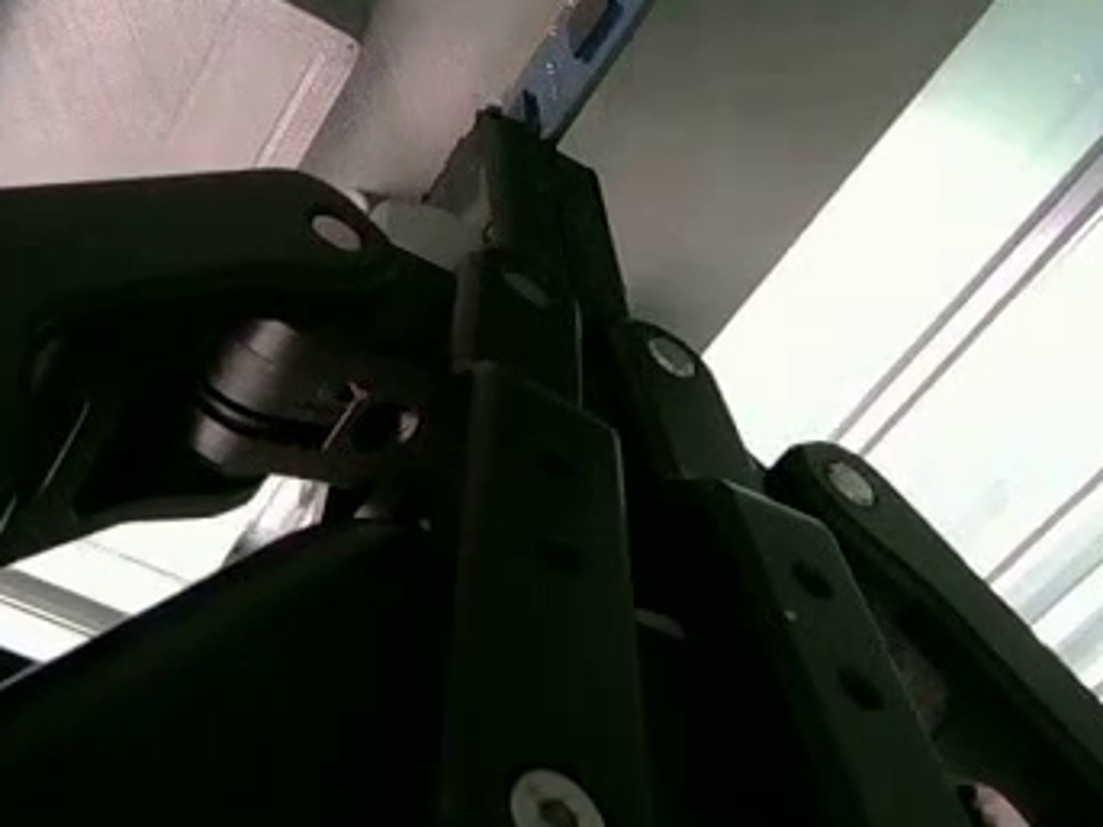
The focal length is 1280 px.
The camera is 6.8 inches above the table.
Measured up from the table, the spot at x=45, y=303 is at 3.8 inches.
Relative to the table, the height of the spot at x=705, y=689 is 4.4 inches.
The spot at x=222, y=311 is 3.3 inches above the table.
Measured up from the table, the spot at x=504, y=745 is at 5.0 inches.
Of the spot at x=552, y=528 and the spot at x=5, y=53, the spot at x=5, y=53 is lower.
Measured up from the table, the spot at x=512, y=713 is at 4.9 inches.
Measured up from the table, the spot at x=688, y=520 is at 3.8 inches.
